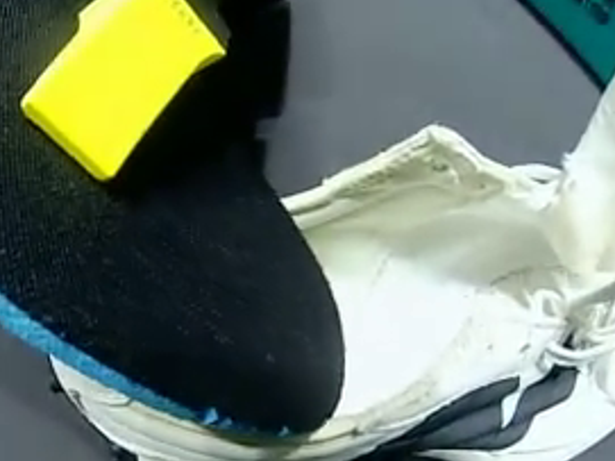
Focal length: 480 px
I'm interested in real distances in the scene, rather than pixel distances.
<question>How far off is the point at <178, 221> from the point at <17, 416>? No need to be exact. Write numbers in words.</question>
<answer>Seventeen centimetres</answer>
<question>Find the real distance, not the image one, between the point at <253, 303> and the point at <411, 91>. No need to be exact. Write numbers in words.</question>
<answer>Twenty-eight centimetres</answer>
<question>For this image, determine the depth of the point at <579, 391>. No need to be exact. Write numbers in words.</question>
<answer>Fifteen centimetres</answer>
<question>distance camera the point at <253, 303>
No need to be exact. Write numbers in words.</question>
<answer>Ten centimetres</answer>
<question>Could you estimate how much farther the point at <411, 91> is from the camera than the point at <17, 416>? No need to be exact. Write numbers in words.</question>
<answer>Fifteen centimetres</answer>
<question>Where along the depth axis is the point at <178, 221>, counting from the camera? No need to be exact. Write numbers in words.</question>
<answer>Nine centimetres</answer>
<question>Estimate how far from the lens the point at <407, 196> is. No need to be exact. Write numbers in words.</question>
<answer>Fifteen centimetres</answer>
